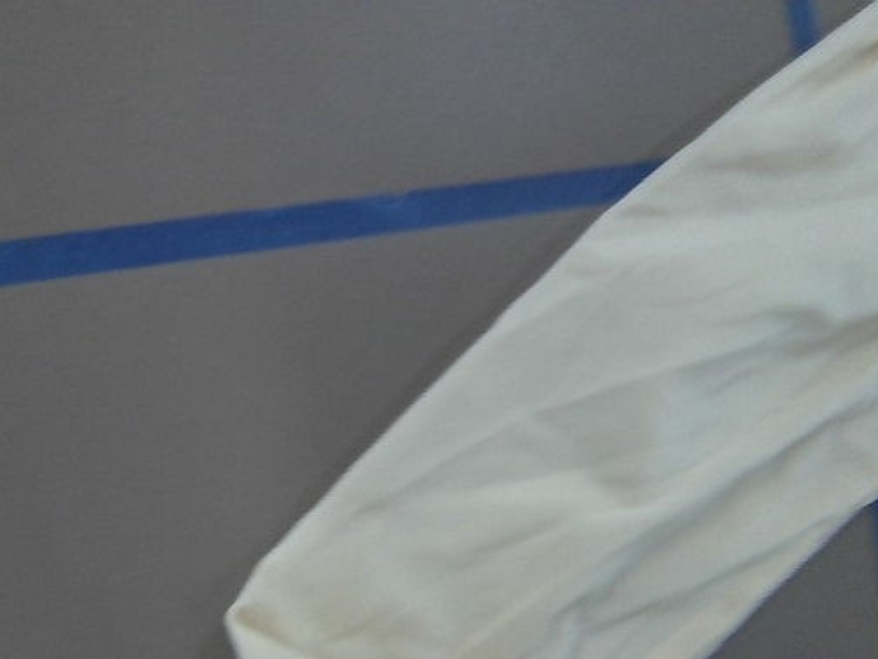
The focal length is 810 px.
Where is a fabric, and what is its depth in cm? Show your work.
Pixel: (722, 373)
Opposite edges: (504, 312), (770, 590)
Size in pixels = sqrt((770 - 504)^2 + (590 - 312)^2) = 385 px
True size: about 10.7 cm
Depth = focal length * true size / size in pixels = 810 * 10.7 / 385 = 22.5 cm
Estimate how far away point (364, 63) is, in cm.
20.5
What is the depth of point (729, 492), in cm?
21.9
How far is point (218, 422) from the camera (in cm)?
19.1
